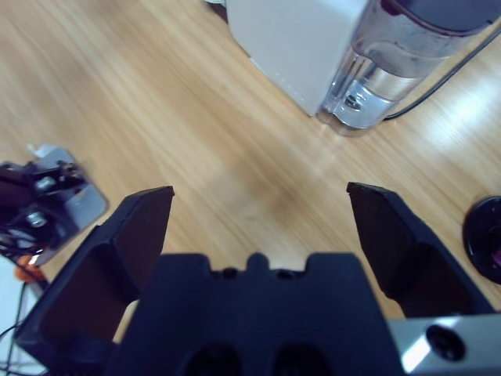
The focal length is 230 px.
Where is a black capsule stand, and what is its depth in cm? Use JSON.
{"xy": [485, 247], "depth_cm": 27.2}
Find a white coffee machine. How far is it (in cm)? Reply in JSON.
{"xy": [290, 40], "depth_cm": 24.2}
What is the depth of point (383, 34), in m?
0.169
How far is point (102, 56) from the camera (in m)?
0.330
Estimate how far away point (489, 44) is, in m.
0.338
